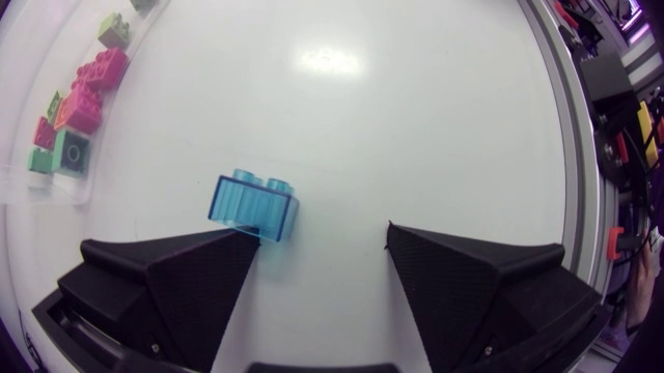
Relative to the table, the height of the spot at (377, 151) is 0 mm.
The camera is 118 mm above the table.
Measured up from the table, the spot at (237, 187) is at 28 mm.
